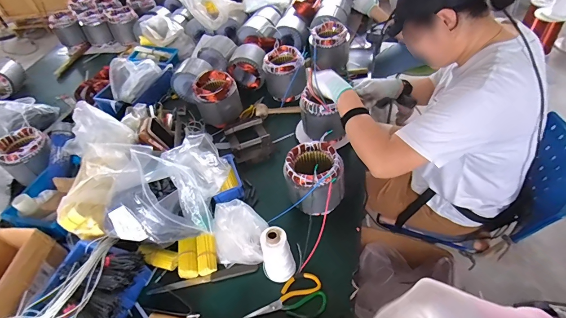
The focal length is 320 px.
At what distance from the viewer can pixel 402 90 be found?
107.6 centimetres

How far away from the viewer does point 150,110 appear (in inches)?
46.01

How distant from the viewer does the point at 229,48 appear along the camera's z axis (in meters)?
1.383

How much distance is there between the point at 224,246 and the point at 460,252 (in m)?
0.851

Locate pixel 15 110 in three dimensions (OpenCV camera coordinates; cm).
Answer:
(-106.2, -19.3, 128.1)

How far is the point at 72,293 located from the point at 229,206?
1.334 ft

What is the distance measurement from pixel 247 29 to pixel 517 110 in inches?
44.04

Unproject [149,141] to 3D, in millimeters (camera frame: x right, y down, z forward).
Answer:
(-431, -56, 1041)

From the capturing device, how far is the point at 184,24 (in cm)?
170.4

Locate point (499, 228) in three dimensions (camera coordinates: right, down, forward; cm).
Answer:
(80.0, 25.8, 119.2)

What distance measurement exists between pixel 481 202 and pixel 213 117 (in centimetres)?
92.4

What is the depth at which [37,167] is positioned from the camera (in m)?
1.088

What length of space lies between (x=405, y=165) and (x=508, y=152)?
29.5 cm

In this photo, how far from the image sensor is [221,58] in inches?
54.58

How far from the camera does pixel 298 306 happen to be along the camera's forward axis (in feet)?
2.474

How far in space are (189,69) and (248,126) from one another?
36.4 cm

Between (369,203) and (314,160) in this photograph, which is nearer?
(314,160)

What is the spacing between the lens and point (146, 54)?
1.551 meters

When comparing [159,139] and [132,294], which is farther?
[159,139]

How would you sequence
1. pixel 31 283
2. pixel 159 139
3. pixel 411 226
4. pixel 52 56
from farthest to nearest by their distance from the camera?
pixel 52 56 > pixel 411 226 > pixel 159 139 > pixel 31 283

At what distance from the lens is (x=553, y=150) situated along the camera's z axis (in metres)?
1.078

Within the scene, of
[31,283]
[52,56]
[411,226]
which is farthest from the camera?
[52,56]

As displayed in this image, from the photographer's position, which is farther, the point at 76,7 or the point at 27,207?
the point at 76,7
